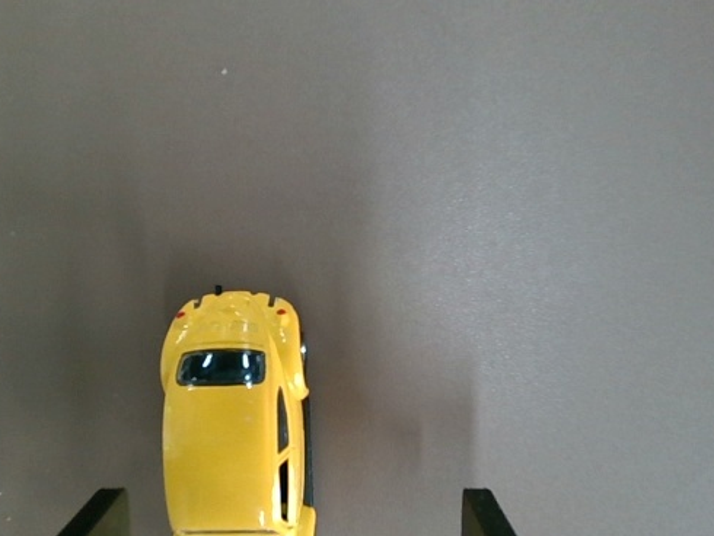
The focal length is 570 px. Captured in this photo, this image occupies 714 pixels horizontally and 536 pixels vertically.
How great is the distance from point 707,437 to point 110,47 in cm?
24.0

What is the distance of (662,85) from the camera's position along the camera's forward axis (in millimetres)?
187

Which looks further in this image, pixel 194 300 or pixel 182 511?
pixel 194 300

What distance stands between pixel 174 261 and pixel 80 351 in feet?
0.153

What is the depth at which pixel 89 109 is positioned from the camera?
0.189 m

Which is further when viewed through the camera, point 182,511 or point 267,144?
point 267,144

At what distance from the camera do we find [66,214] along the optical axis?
0.624 ft

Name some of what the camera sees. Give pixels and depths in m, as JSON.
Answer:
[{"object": "car", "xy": [235, 444], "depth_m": 0.156}]

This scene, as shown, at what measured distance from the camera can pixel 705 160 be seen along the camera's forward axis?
0.187m

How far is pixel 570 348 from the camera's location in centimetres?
19.1

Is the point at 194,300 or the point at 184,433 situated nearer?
the point at 184,433

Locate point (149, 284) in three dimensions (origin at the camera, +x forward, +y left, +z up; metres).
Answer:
(0.191, 0.072, -0.006)

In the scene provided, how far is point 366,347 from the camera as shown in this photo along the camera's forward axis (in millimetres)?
192

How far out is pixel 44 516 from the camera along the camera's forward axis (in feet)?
0.639

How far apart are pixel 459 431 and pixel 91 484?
5.19 inches

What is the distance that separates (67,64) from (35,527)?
0.164 m

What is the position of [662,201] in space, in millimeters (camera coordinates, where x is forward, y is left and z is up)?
(188, -99, 22)

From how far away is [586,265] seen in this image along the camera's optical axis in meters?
0.189
